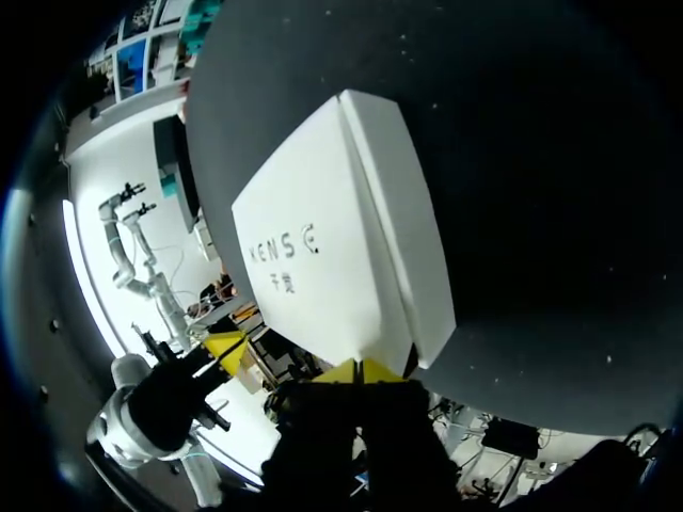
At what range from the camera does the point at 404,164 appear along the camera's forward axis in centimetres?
9.5

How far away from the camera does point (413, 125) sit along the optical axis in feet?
0.309

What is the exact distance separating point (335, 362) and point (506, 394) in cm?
13.5

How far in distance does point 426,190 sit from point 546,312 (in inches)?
3.69

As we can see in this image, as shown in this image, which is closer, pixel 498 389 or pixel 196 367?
pixel 498 389

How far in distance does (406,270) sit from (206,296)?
299.8 centimetres

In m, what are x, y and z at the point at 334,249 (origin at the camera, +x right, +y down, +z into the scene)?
(-0.010, -0.011, 0.100)

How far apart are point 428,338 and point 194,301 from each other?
3.388 metres

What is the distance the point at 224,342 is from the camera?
0.172 meters

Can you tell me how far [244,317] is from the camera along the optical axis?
7.486ft

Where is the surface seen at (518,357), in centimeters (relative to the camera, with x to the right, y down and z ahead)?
(10.4, 5.5, 11.0)

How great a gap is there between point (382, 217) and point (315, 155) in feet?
0.144

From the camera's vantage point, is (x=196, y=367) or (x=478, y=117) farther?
(x=196, y=367)

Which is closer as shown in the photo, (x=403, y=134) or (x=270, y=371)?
(x=403, y=134)

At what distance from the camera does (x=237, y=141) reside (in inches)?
9.07

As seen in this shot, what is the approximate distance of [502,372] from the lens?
0.405 ft

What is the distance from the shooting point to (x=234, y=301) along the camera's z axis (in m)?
1.690

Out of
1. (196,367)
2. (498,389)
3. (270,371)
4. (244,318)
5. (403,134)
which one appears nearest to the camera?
(403,134)

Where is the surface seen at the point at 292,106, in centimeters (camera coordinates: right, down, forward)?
(-5.3, -13.7, 14.0)

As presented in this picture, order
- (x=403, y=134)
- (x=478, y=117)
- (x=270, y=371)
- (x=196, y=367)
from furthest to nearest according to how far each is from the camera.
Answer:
(x=270, y=371) > (x=196, y=367) > (x=403, y=134) > (x=478, y=117)

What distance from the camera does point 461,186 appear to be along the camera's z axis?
0.311 feet

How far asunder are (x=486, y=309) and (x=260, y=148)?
0.253 metres

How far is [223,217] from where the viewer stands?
411mm
